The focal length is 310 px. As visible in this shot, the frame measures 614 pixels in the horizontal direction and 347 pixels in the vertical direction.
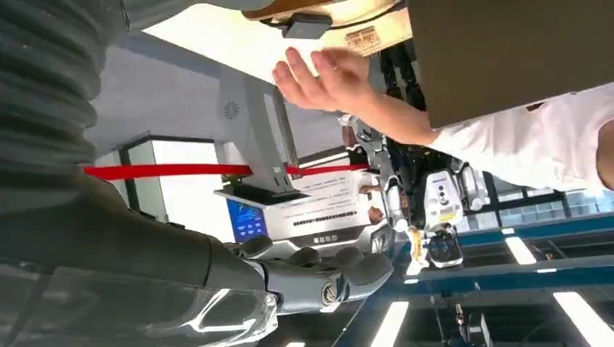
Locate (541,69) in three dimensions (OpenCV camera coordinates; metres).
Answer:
(0.239, -0.109, 0.317)

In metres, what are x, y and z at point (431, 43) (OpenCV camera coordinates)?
(0.153, -0.166, 0.386)

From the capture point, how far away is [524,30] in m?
0.34

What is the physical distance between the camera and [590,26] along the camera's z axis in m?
0.31

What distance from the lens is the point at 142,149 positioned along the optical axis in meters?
3.38

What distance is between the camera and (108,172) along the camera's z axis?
3.328ft

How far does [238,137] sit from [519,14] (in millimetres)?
1413

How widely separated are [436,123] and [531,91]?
9.4 centimetres

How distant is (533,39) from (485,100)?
3.12 inches

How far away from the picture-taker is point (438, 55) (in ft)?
1.24

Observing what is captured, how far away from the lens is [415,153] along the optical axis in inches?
85.19

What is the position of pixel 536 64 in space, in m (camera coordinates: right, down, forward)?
(0.237, -0.116, 0.321)

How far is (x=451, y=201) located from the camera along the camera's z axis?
2066mm

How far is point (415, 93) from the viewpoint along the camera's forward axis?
225.7 centimetres

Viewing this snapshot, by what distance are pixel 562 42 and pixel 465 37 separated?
0.09 meters

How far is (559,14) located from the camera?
323 millimetres

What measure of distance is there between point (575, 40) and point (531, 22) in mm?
48
